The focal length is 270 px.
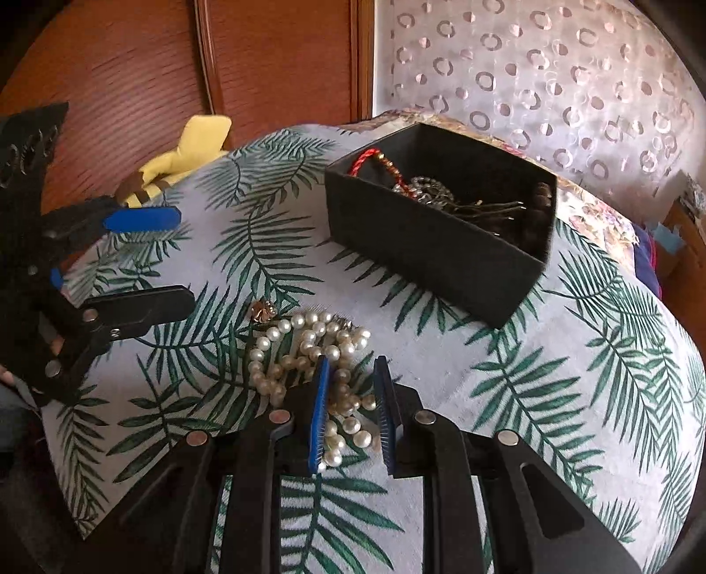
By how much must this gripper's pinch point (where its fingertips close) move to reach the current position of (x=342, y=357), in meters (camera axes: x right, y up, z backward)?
(-0.006, 0.007, -0.004)

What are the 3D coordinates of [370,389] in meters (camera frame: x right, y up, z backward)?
(0.009, -0.044, -0.126)

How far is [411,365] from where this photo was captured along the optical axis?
0.436ft

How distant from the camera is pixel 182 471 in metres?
0.05

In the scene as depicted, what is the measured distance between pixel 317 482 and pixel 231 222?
0.665 ft

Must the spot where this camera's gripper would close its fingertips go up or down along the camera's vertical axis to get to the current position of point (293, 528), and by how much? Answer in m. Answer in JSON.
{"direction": "down", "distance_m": 0.065}

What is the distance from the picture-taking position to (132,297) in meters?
0.09

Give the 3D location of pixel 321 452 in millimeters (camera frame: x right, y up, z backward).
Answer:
(-10, -49, -76)

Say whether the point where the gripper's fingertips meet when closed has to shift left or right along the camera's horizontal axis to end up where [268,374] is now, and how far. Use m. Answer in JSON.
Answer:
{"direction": "left", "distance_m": 0.043}

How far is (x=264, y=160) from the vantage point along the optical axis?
0.928 ft

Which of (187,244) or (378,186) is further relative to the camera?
(187,244)

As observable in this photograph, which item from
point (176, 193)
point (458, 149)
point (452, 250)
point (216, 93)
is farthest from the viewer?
point (216, 93)

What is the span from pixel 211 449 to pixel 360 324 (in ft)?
0.33

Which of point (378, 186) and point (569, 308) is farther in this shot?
point (569, 308)

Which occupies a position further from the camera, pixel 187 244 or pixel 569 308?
pixel 187 244

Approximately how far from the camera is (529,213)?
0.440 ft

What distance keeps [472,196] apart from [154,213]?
0.821 feet

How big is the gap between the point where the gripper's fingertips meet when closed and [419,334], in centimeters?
4.2

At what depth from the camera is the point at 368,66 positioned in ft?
5.08

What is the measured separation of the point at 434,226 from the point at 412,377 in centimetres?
7.4

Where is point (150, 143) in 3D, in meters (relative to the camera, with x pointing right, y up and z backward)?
(-0.594, 0.455, -0.536)

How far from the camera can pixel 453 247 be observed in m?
0.12

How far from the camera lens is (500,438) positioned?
63 millimetres

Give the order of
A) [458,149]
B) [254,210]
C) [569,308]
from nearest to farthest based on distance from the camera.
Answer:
[569,308], [458,149], [254,210]

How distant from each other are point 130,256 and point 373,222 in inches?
9.05

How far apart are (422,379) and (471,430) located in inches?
1.44

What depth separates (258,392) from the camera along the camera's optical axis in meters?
0.13
